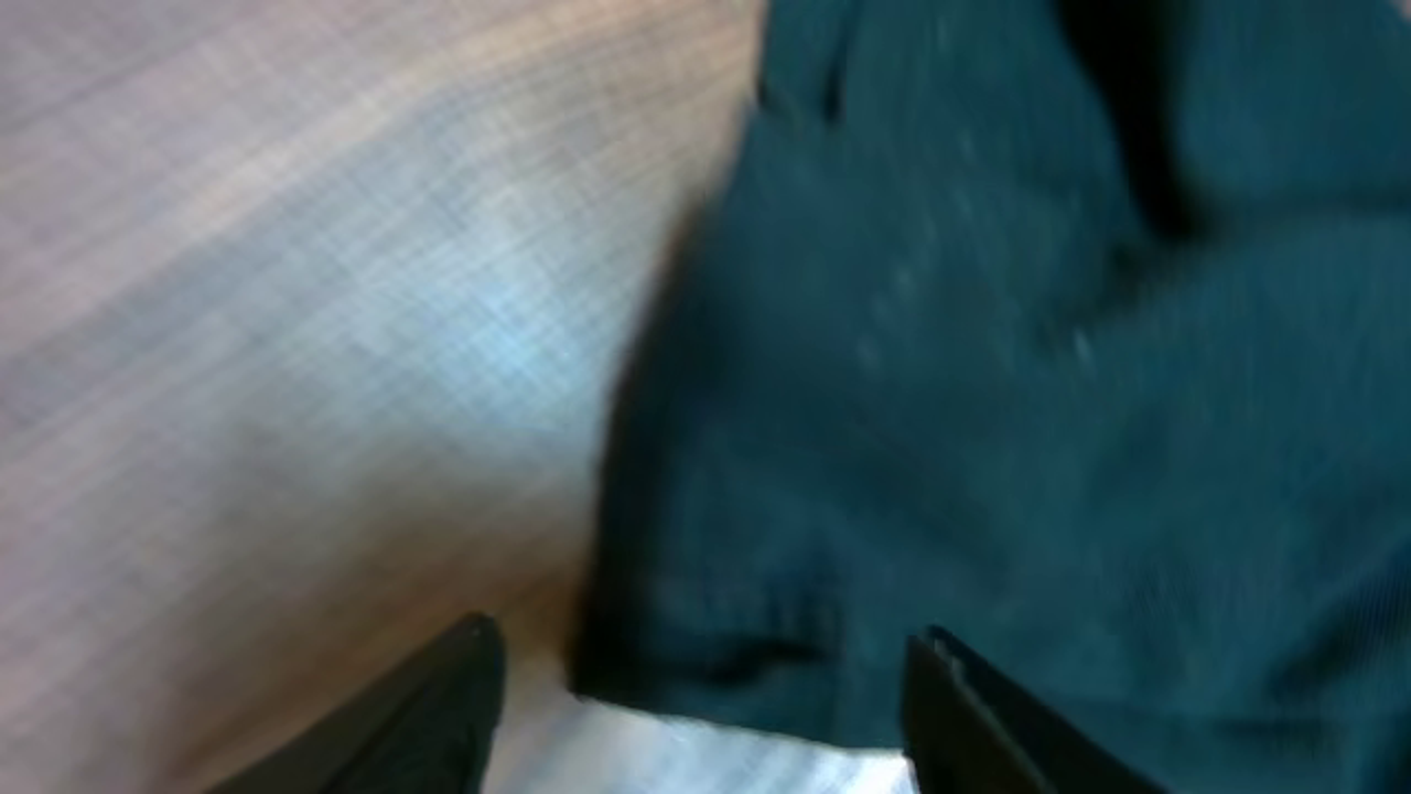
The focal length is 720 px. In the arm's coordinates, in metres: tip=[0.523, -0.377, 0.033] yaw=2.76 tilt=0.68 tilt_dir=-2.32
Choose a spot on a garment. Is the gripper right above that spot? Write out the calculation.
Garment: pixel (1010, 417)
Where the gripper would land: (652, 620)
Offset right in the picture: about 0.071 m
Offset up in the picture: about 0.038 m
Picture right, in the arm's axes = (cos(yaw), sin(yaw)) = (cos(2.76), sin(2.76)) = (-0.928, 0.372)
Picture up, in the arm's axes = (-sin(yaw), cos(yaw)) = (-0.372, -0.928)
Move = offset right * picture right + offset up * picture up = 0.071 * (-0.928, 0.372) + 0.038 * (-0.372, -0.928) = (-0.080, -0.009) m
Target = tip + move = (0.523, -0.377) + (-0.080, -0.009) = (0.443, -0.386) m
Length of the move = sqrt((-0.080)^2 + (-0.009)^2) = 0.081 m
Lined up (within 0.02 m)? 0.081 >= 0.02, so no
